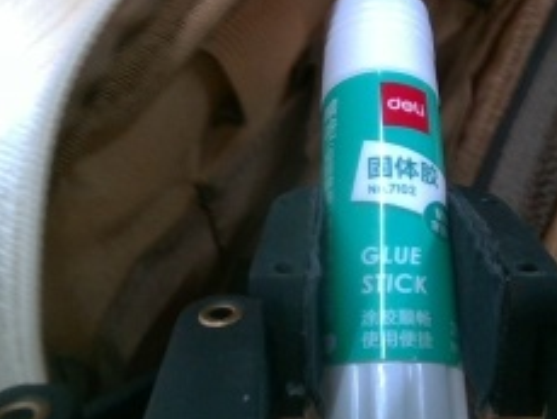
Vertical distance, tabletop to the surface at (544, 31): 1.8 inches.
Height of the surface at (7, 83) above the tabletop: 0.0 inches.
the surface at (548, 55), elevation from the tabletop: 1.8 inches.
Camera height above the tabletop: 6.6 inches.
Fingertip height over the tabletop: 2.6 inches.
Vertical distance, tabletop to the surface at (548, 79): 1.6 inches.
